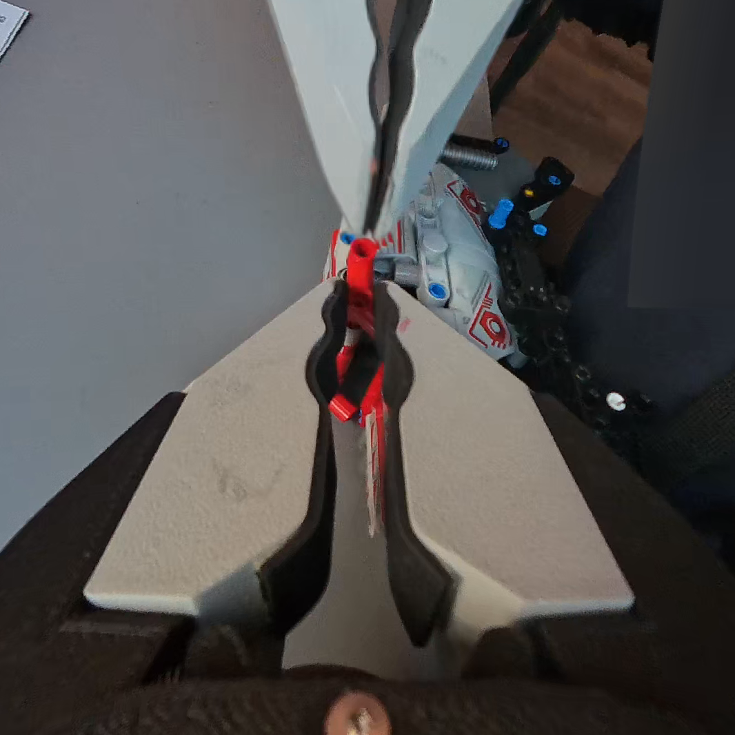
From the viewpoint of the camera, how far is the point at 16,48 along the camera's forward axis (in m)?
0.21

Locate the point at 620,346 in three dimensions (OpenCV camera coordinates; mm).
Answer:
(84, -8, 185)

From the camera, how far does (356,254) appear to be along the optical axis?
0.481 ft

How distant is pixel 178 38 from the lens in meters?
0.25

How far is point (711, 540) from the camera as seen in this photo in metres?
0.16

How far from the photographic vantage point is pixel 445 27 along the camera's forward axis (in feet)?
0.40

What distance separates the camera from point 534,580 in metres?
0.07

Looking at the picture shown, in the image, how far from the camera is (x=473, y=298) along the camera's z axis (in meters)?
0.16

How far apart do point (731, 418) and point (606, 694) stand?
0.12 metres

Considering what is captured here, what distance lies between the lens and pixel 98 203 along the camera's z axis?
0.641 ft

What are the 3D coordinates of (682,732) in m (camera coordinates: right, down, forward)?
(0.029, 0.034, 0.054)

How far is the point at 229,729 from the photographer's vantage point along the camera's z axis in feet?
0.17

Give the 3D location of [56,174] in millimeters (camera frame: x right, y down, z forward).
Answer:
(-111, -69, 194)
